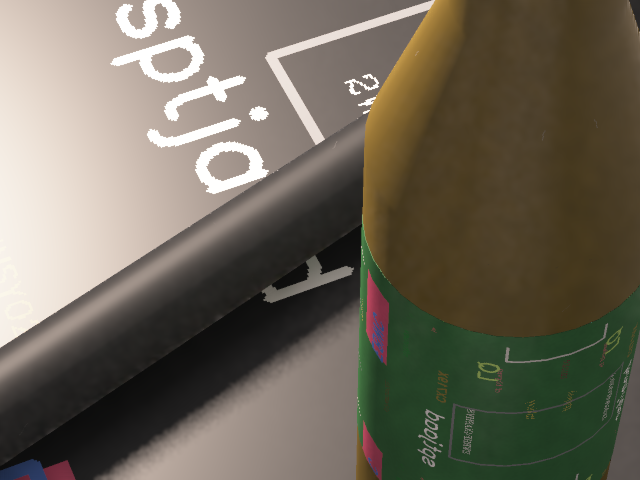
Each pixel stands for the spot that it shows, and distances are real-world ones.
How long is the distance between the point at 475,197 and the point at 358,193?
0.556 ft

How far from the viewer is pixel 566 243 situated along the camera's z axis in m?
0.357

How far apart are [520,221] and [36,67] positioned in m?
0.259

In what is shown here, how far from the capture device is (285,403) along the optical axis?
0.505 m

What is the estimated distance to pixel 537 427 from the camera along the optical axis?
40.3cm

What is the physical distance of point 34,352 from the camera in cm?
48.4

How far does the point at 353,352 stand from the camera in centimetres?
51.4

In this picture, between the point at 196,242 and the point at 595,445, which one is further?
the point at 196,242

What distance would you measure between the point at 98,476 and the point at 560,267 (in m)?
0.174

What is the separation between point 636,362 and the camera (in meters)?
0.512

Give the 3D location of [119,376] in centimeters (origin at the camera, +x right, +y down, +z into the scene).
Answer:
(-5.1, 3.4, 49.3)

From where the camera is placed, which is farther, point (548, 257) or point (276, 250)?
point (276, 250)

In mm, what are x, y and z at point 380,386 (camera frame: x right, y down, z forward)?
(13, 31, 416)

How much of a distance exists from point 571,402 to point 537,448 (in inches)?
0.61

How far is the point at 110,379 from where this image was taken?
0.492 metres

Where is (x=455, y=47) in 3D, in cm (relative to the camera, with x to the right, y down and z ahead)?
(2.4, -3.4, 34.3)

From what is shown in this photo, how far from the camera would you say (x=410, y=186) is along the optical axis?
1.186 ft

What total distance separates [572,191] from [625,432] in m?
0.162

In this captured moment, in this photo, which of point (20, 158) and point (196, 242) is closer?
point (196, 242)

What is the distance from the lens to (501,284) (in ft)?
1.194

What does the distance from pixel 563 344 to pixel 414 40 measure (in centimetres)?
6.8

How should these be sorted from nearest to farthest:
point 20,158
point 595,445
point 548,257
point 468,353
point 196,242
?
point 548,257 < point 468,353 < point 595,445 < point 196,242 < point 20,158

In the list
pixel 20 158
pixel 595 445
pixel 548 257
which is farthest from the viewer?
pixel 20 158
